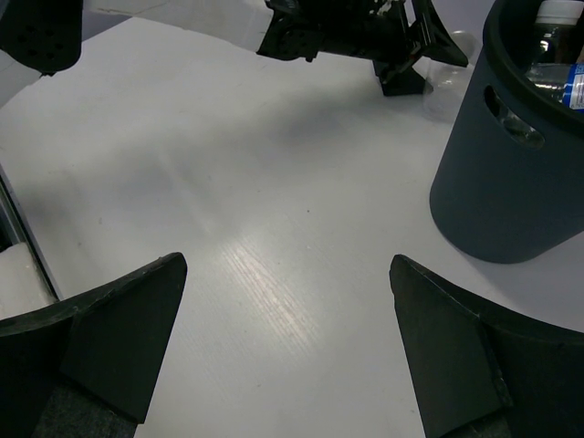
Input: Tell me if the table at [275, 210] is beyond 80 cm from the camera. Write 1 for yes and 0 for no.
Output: 0
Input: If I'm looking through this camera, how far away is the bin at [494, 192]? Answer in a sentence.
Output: The bin at [494, 192] sits about 32.1 cm away.
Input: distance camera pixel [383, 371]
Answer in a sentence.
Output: It's about 38.1 cm away.
